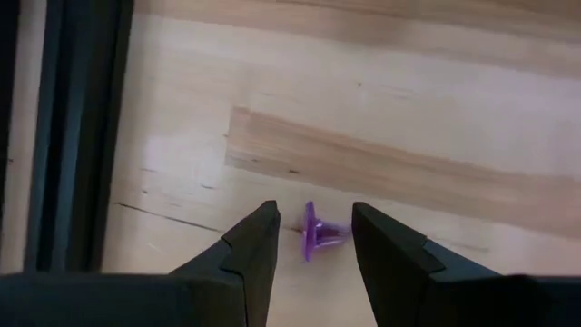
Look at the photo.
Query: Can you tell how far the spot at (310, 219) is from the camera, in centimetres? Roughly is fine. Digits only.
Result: 12
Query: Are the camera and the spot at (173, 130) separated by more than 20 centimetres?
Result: no
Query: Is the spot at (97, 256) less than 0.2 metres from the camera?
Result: yes
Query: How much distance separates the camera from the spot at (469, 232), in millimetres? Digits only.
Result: 112
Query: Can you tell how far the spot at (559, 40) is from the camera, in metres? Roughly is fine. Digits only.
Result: 0.10
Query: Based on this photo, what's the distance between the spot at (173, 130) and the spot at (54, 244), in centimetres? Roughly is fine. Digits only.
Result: 7
